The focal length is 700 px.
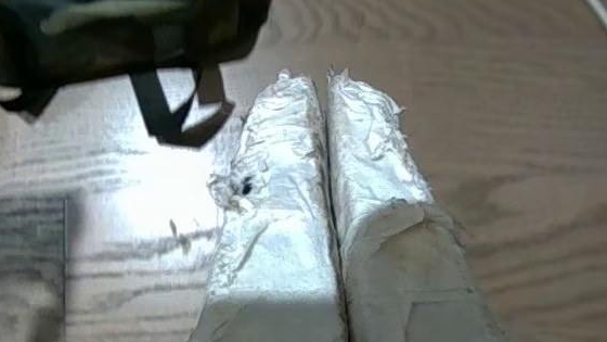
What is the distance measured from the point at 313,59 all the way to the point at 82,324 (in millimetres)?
318

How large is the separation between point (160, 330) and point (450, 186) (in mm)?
288

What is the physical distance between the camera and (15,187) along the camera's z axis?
630mm

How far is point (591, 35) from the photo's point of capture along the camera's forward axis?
658 millimetres

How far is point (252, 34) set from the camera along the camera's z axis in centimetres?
65.2

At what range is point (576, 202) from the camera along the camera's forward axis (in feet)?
2.097

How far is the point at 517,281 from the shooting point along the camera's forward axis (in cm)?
62.9

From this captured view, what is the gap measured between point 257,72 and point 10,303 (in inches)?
12.09

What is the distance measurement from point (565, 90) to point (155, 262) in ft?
1.325

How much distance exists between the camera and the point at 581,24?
25.95 inches

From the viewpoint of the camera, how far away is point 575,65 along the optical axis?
654 millimetres

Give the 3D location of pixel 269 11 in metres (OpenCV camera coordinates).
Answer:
(-0.033, -0.150, 0.655)

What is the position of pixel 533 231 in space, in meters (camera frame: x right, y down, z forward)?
(0.203, 0.053, 0.635)

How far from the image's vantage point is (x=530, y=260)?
632 mm

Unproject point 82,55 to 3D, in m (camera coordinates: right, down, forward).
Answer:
(-0.189, -0.098, 0.583)

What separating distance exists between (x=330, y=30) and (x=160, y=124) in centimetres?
18.0

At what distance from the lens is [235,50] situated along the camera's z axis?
65.0 centimetres

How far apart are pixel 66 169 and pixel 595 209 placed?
1.571 feet
